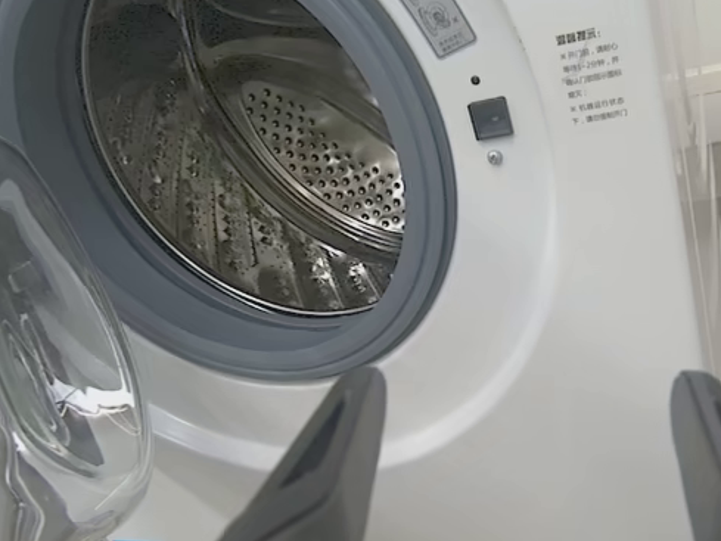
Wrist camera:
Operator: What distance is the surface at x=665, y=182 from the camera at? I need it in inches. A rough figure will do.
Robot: 13 inches
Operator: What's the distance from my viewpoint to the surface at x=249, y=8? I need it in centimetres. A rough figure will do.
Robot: 73 centimetres
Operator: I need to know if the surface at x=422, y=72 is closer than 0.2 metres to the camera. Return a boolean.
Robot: false
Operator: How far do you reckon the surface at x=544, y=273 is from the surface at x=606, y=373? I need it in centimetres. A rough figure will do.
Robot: 7 centimetres
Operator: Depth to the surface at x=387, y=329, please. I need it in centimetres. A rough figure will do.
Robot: 49 centimetres
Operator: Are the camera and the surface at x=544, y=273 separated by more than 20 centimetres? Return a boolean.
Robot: true
